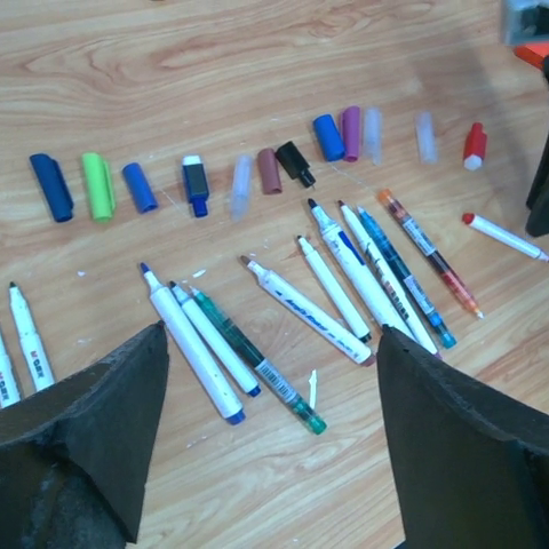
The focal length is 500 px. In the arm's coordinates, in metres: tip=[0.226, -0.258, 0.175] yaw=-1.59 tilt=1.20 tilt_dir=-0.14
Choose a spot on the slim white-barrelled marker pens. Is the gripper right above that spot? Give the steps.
Slim white-barrelled marker pens: pixel (312, 315)
Going straight down, the gripper lands at: (193, 381)
Gap right in the picture ~ 0.073 m
Gap up in the picture ~ 0.044 m
Picture right, in the arm's axes = (cos(yaw), sin(yaw)) = (cos(-1.59), sin(-1.59)) = (-0.019, -1.000)
Picture up, in the arm's axes = (-sin(yaw), cos(yaw)) = (1.000, -0.019)
Move = gap right * picture right + gap up * picture up = 0.073 * (-0.019, -1.000) + 0.044 * (1.000, -0.019) = (0.043, -0.074) m
New position = tip + move = (0.226, -0.258) + (0.043, -0.074) = (0.269, -0.332) m
Distance to move = sqrt(0.043**2 + (-0.074)**2) = 0.086 m
Lined up (within 0.02 m)? 0.086 >= 0.02, so no
